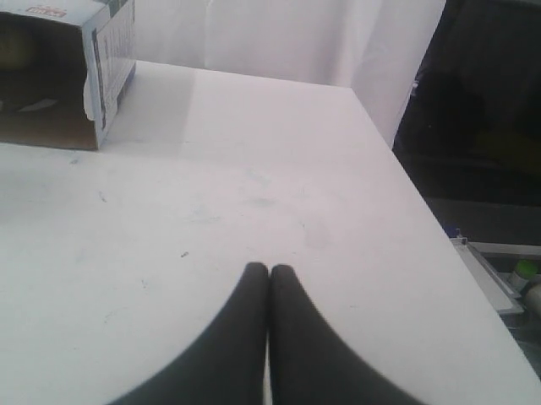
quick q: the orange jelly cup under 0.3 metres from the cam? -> no orange jelly cup in view
